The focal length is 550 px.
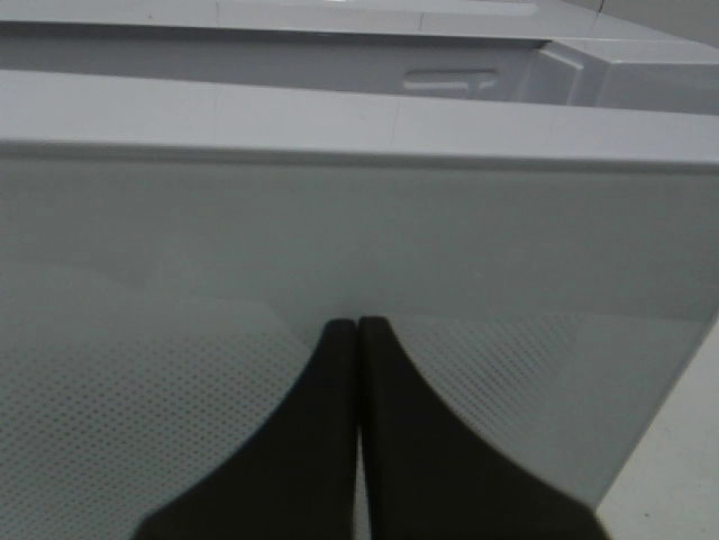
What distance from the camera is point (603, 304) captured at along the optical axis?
0.142 m

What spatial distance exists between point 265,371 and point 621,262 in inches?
3.51

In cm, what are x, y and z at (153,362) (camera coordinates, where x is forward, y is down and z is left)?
(12.1, 2.5, 4.4)

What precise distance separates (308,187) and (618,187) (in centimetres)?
6.8

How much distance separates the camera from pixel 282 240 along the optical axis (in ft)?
0.367

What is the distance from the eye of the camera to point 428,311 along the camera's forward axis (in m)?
0.130

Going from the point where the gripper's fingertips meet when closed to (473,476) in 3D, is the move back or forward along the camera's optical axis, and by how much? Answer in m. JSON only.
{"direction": "back", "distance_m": 0.057}

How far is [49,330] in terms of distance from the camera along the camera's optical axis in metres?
0.112

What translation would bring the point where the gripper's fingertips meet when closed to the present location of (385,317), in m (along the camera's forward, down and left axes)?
(0.008, -0.015, -0.007)

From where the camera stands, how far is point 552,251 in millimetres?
128

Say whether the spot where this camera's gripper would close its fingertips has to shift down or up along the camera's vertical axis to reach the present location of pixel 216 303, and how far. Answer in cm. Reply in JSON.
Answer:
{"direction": "up", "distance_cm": 2.0}

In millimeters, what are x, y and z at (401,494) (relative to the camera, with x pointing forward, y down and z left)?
(64, 28, -5)

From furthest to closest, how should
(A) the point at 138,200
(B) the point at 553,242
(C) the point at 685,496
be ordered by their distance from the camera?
1. (C) the point at 685,496
2. (B) the point at 553,242
3. (A) the point at 138,200

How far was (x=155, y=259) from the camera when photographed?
108 mm

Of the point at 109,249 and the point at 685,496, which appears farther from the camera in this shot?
the point at 685,496

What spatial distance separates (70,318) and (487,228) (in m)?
0.088

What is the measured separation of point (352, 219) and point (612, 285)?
7.1cm

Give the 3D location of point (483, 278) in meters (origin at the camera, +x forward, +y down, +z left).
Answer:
(0.128, 0.008, -0.029)

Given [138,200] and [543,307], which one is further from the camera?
[543,307]

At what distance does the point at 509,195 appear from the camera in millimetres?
118

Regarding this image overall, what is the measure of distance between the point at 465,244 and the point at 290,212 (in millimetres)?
40

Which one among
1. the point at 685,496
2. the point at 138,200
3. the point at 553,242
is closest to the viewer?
the point at 138,200

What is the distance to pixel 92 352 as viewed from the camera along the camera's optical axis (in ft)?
0.382

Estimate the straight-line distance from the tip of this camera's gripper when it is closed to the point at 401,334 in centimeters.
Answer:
1.9

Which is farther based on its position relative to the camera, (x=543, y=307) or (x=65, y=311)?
(x=543, y=307)

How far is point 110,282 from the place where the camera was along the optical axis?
4.29 inches
